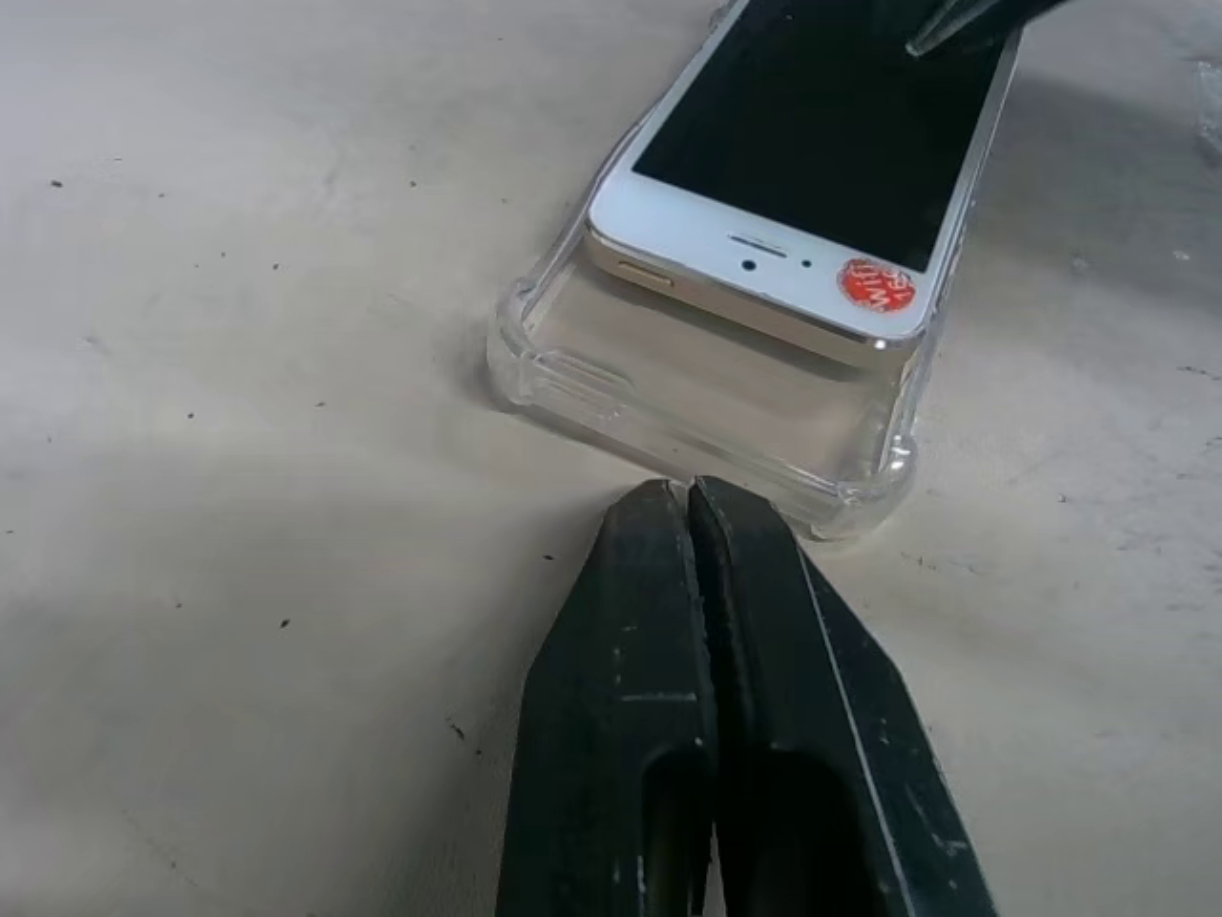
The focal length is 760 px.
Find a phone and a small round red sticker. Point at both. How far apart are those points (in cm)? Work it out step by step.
Phone: at (787, 191), depth ≈ 12.1 cm
Small round red sticker: at (871, 285), depth ≈ 11.1 cm
Gap in the image plane ≈ 2.0 cm
Depth gap = 12.1 − 11.1 = 1.0 cm
Straight-line distance = √(gap in the image plane² + depth gap²) = √(2.0² + 1.0²) = 2.2 cm
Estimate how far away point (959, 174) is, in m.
0.125
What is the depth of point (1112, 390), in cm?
11.9
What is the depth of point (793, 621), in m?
0.067
